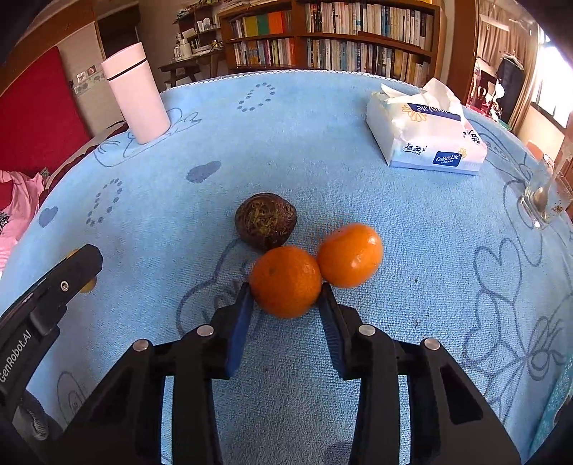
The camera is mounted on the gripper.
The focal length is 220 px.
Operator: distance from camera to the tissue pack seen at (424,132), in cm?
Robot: 15.3
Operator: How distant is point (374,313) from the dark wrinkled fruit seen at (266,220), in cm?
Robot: 8.7
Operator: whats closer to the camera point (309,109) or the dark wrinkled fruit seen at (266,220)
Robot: dark wrinkled fruit seen at (266,220)
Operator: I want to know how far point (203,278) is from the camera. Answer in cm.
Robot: 13.8
